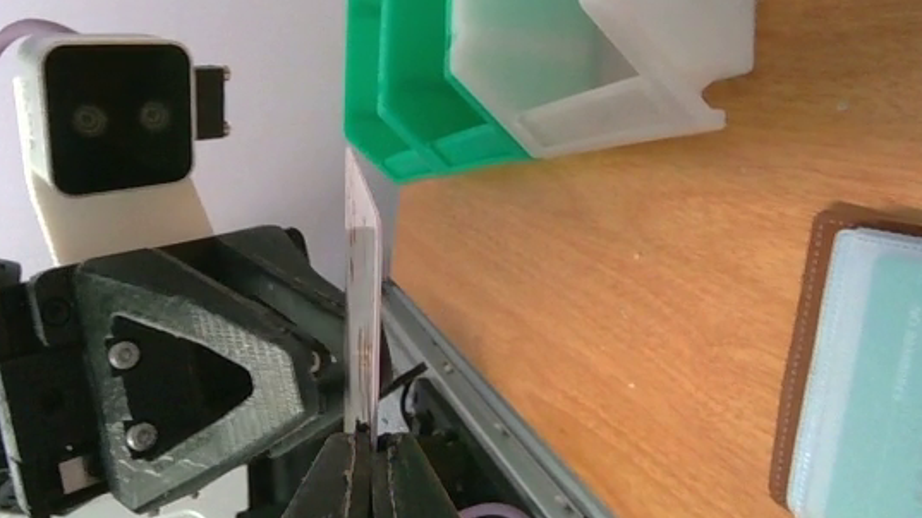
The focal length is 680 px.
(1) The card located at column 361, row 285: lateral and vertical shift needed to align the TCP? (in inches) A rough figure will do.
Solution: 0 inches to the left, then 1 inch up
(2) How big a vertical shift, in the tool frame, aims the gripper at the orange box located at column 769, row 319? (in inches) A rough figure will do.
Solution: not visible
